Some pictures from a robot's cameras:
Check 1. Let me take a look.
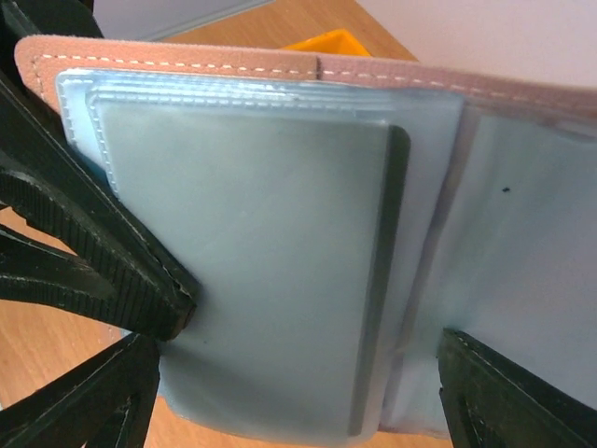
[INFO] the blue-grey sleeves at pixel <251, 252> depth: 7.5 cm
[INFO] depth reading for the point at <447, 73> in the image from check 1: 5.9 cm
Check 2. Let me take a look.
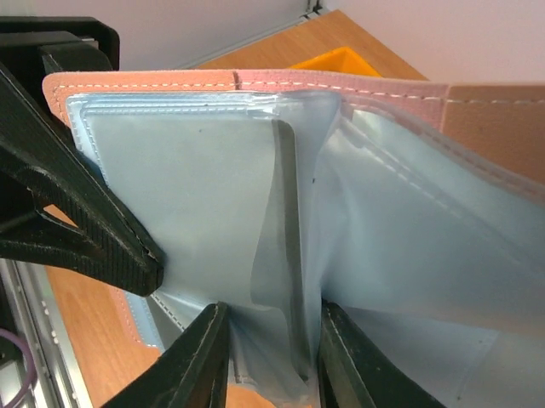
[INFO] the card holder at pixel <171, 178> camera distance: 8.0 cm
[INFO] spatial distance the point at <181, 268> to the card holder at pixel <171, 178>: 2.6 cm
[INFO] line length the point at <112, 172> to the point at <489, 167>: 8.6 cm
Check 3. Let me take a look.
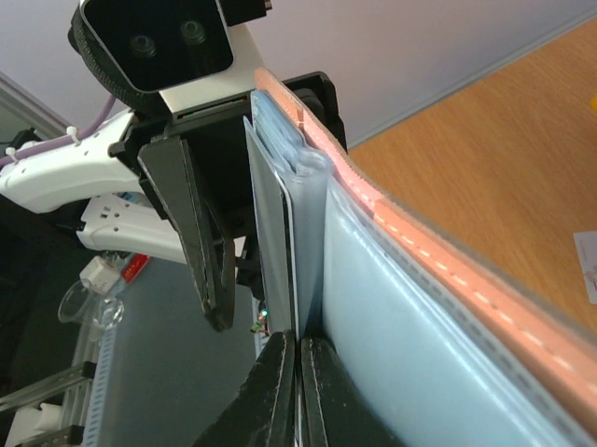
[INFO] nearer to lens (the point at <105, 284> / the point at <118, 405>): the point at <118, 405>
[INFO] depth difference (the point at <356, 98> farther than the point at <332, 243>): 60.4 cm
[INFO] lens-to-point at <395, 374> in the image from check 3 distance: 7.0 cm
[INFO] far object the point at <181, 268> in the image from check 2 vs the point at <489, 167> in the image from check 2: the point at <181, 268> in the image from check 2
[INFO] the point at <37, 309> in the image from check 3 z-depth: 267.5 cm
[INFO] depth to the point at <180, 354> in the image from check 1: 9.3 cm
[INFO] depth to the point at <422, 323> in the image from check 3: 6.2 cm
